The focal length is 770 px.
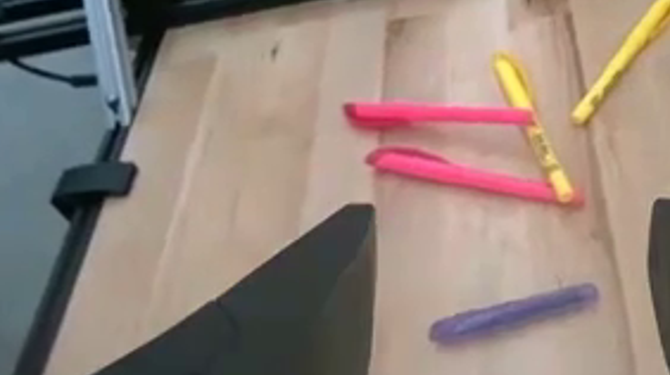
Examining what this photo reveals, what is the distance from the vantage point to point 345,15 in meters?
0.605

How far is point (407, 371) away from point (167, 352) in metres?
0.353

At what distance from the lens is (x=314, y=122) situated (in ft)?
1.776

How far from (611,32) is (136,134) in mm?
354

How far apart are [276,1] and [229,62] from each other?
70mm

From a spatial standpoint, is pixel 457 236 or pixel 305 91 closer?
pixel 457 236

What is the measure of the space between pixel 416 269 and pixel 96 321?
7.87 inches

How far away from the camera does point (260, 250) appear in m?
0.490

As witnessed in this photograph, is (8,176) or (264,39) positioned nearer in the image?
(264,39)

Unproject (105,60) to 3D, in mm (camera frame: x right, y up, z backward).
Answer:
(-171, 98, -608)

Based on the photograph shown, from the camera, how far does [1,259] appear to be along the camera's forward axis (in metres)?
1.815

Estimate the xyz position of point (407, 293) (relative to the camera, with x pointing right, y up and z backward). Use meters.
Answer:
(0.042, -0.058, -0.435)

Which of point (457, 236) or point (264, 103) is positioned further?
point (264, 103)

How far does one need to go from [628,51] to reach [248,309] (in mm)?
457

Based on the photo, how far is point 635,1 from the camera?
1.670 ft

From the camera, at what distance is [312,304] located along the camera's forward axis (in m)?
0.075

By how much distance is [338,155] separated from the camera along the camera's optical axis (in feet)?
1.690

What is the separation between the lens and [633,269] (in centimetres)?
39.5

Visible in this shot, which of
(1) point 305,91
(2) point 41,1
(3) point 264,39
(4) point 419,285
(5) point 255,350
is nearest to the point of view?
(5) point 255,350

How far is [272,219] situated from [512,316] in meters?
0.172

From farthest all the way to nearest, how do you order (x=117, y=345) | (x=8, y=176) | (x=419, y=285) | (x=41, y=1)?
(x=8, y=176)
(x=41, y=1)
(x=117, y=345)
(x=419, y=285)

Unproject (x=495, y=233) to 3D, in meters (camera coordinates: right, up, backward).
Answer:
(0.093, -0.026, -0.438)

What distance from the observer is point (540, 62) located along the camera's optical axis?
1.656 ft
